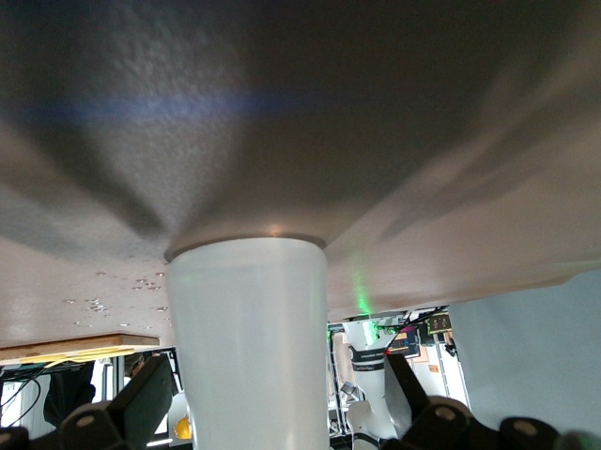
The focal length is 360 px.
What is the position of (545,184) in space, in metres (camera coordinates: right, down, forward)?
(0.081, -0.014, 0.121)

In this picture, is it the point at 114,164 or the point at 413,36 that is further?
the point at 114,164

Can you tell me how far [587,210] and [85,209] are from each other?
7.98 inches

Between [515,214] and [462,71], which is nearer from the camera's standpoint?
[462,71]

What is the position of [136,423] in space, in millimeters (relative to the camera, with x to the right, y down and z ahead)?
(-55, 65, 118)

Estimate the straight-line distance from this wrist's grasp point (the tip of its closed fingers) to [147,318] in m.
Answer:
0.255

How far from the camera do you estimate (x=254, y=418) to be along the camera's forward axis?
128mm

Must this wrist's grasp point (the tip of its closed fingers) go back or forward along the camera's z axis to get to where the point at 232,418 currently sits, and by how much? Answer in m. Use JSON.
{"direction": "back", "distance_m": 0.035}

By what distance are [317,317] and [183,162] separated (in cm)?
9.6

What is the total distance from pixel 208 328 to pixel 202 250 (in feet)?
0.095

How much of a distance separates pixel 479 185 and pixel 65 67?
0.109 m

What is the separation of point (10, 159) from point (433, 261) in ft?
0.777

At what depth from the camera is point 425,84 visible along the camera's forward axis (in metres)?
0.063

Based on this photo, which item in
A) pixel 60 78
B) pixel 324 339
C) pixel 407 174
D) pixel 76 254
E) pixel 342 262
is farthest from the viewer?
pixel 342 262

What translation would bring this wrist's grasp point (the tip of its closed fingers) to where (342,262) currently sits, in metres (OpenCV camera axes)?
(0.034, -0.039, 0.047)

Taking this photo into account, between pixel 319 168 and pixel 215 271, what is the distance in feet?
0.219

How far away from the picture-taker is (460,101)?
0.225 feet

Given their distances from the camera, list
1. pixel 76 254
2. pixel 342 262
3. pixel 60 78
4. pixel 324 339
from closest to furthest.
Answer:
pixel 60 78 → pixel 76 254 → pixel 324 339 → pixel 342 262

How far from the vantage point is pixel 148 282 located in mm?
194

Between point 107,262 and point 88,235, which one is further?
point 107,262

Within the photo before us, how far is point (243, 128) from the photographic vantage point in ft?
0.222

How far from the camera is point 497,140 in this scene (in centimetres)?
8.5

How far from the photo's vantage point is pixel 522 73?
0.062 meters

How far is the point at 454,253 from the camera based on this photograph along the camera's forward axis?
0.764 ft

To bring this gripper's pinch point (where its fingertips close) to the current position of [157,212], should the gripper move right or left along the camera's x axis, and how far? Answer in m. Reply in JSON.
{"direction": "left", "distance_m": 0.029}

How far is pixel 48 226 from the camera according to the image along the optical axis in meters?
0.099

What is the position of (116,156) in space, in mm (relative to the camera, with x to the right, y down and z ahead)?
(-36, -14, 70)
